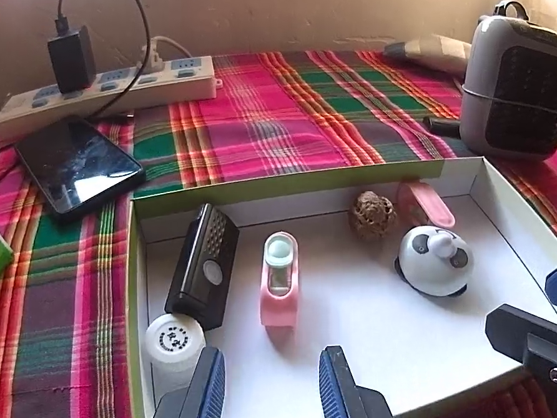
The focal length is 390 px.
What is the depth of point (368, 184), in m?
0.235
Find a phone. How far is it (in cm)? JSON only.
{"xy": [78, 169], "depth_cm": 27.1}
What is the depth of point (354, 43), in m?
0.522
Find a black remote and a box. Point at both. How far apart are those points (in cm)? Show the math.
Black remote: pixel (200, 288), depth ≈ 17.6 cm
Box: pixel (414, 347), depth ≈ 18.3 cm
Offset in the image plane ≈ 11.0 cm
Depth offset = 18.3 - 17.6 = 0.7 cm
Straight-line distance = √(offset in the image plane² + depth offset²) = √(11.0² + 0.7²) = 11.0 cm
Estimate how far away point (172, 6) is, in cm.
42.6
